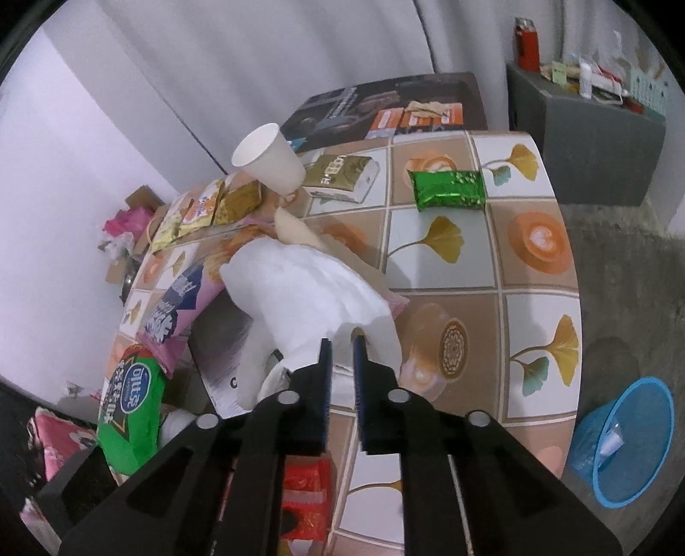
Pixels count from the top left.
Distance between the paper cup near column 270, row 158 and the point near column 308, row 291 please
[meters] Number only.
0.207
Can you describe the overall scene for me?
A table with a patterned covering of leaves and coffee cups is cluttered with snack packets, a cup and a white cloth-like item. Dark gripper jaws reach in from the bottom of the view. Behind the table are pale curtains and a grey box with small items on it, and a blue basket sits on the floor to the right.
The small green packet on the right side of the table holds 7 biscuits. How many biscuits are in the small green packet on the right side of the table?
It holds 7 biscuits.
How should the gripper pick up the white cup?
Grip it gently around its sides, since a thin cup could be crushed by a tight squeeze.
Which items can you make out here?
I can see a white cup, several snack packets, a white cloth-like item, a patterned table covering, a blue basket and a grey box with small items on top.
